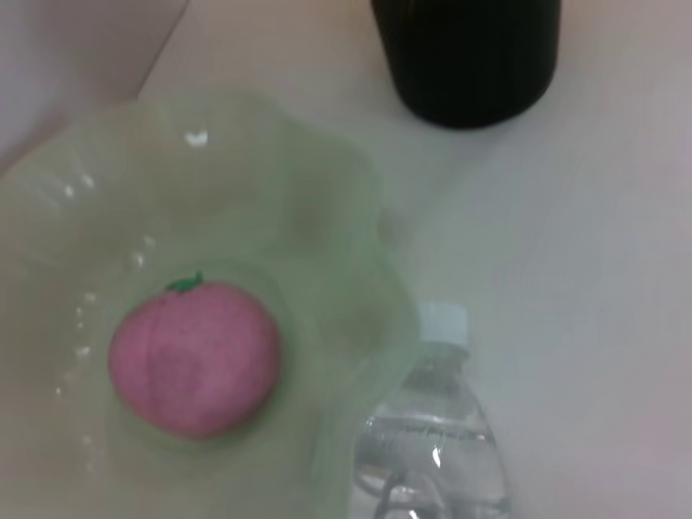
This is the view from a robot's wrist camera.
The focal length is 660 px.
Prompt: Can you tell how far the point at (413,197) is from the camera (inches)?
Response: 12.2 in.

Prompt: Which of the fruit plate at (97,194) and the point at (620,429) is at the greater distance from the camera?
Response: The fruit plate at (97,194).

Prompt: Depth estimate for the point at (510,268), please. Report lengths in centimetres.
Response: 28.6 cm.

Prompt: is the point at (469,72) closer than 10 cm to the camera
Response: No.

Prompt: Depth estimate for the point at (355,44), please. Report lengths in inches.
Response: 13.8 in.

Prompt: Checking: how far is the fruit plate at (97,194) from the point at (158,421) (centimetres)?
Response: 11.7 cm.

